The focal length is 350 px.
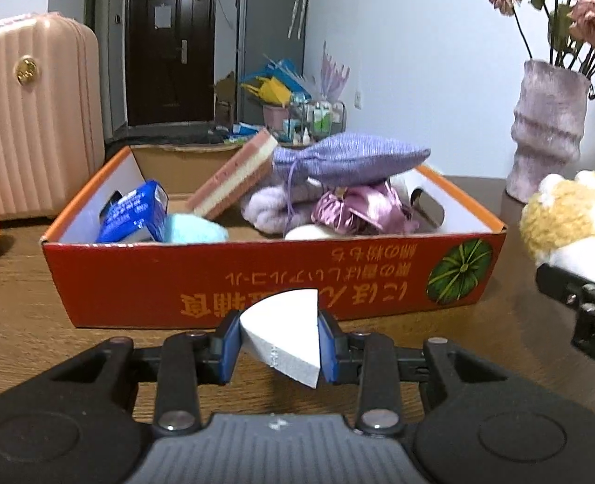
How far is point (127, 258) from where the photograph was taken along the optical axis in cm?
18.5

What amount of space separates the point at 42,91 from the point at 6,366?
262mm

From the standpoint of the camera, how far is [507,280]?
0.301 metres

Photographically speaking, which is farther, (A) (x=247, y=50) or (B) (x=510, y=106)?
(A) (x=247, y=50)

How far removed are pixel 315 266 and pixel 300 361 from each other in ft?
0.316

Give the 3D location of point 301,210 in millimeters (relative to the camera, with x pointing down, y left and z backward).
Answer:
(-29, -4, -320)

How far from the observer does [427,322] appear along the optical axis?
247 mm

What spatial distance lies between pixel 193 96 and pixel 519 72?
4.228m

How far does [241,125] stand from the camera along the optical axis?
2715 mm

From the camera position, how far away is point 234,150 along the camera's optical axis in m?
0.389

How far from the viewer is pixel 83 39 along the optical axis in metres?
0.295

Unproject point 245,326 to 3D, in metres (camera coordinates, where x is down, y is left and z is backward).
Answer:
(0.032, 0.020, -0.129)

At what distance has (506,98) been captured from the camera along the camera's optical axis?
0.761 metres

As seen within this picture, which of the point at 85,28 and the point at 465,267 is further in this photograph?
the point at 85,28

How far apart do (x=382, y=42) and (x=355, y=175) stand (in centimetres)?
144.5

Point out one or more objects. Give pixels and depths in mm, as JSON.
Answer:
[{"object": "white wedge-shaped sponge", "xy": [286, 333], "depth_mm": 129}, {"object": "pink suitcase", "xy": [1, 116], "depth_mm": 250}, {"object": "purple pouch", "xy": [347, 157], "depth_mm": 266}, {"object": "red cardboard box", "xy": [263, 279], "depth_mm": 210}, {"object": "blue packet", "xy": [137, 212], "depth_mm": 239}]

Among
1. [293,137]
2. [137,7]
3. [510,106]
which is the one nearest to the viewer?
[510,106]

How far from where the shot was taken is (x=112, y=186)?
0.966ft
